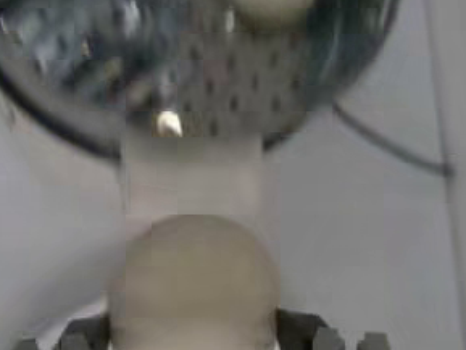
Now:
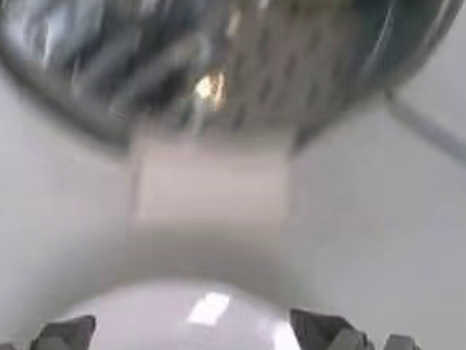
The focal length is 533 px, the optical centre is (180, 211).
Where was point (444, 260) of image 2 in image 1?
[402, 256]
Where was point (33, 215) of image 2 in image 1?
[23, 233]
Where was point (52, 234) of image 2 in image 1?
[42, 250]
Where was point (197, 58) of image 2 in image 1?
[173, 78]
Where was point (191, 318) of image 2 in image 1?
hidden
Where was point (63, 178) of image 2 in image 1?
[51, 197]
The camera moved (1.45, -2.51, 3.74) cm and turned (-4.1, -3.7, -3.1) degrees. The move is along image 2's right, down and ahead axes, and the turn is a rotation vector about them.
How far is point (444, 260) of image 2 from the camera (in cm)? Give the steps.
In image 1: (402, 256)
Lens distortion: small
With the camera's turn undone = (402, 256) rotated by (4.1, 3.7, 3.1) degrees = (441, 232)
Shift in y = 232 - 260 = -28 px
Pixels from centre = 232 - 211 = 21 px
Depth = (focal length * move down - pixels from centre * move ahead) / shift = (533 * (-2.51) - 21 * 3.74) / (-28) = (-1337.83 - 78.54) / (-28) = -1416.37 / (-28) = 50.6 cm
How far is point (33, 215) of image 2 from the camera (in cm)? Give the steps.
In image 1: (23, 233)
Lens distortion: small
With the camera's turn undone = (23, 233) rotated by (4.1, 3.7, 3.1) degrees = (60, 187)
Shift in y = 187 - 215 = -28 px
Pixels from centre = 187 - 211 = -24 px
Depth = (focal length * move down - pixels from centre * move ahead) / shift = (533 * (-2.51) - (-24) * 3.74) / (-28) = (-1337.83 - (-89.76)) / (-28) = -1248.07 / (-28) = 44.6 cm
